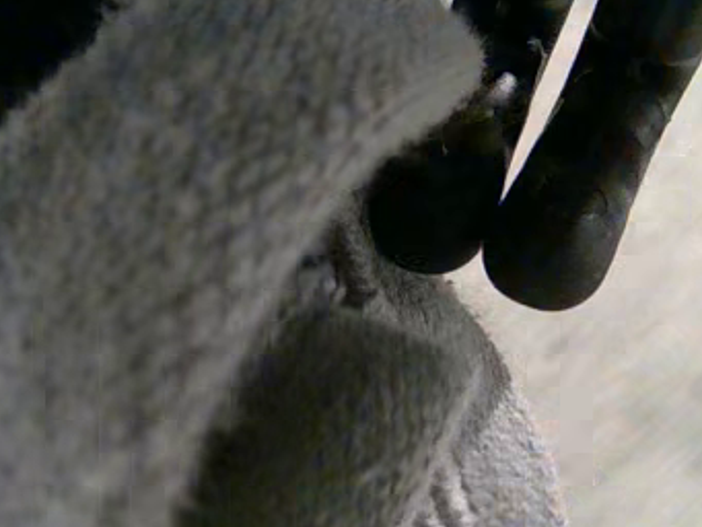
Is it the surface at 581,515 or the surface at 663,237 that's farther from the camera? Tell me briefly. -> It would be the surface at 663,237.
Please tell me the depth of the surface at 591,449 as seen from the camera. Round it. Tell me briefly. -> The camera is 56 cm from the surface at 591,449.
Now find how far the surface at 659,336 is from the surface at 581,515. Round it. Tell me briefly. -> Estimated: 14 cm.
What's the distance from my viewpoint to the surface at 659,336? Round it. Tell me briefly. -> Depth: 59 cm.
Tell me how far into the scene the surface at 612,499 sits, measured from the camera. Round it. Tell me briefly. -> It's 55 cm away.
